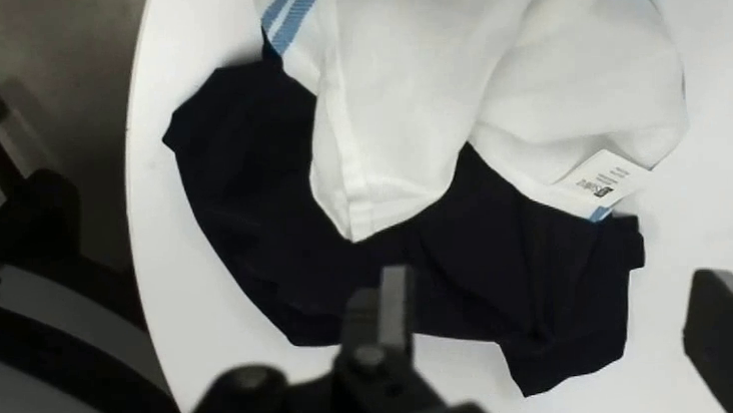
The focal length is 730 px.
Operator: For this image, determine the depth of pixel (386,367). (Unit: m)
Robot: 0.121
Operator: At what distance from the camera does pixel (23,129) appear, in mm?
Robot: 1175
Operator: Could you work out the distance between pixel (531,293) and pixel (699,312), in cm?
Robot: 29.0
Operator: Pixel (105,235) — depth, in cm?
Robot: 124.0
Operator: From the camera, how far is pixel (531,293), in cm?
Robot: 44.8
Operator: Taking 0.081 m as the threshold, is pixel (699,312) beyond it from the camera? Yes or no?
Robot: yes
